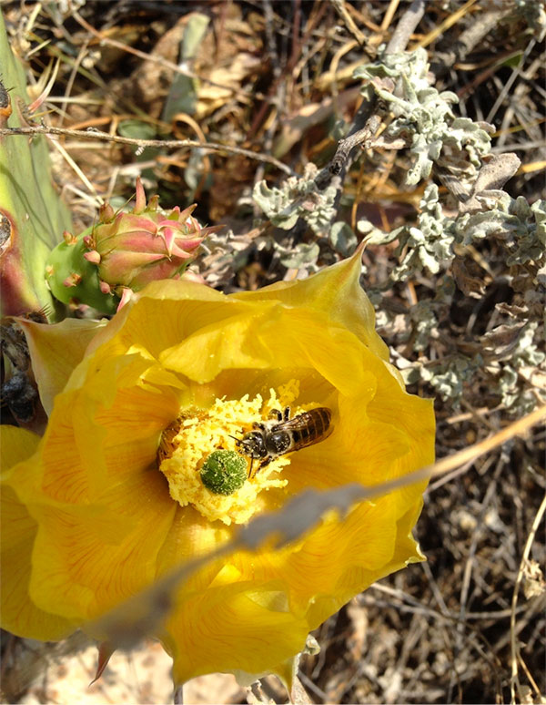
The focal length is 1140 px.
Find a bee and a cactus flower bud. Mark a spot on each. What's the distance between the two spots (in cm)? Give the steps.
Bee: pixel (284, 434), depth ≈ 16.6 cm
Cactus flower bud: pixel (124, 253), depth ≈ 16.2 cm
Offset in the image plane ≈ 3.5 cm
Depth offset = 16.6 − 16.2 = 0.4 cm
Straight-line distance = √(offset in the image plane² + depth offset²) = √(3.5² + 0.4²) = 3.5 cm
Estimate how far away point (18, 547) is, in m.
0.153
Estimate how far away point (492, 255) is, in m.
0.233
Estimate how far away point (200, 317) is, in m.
0.158
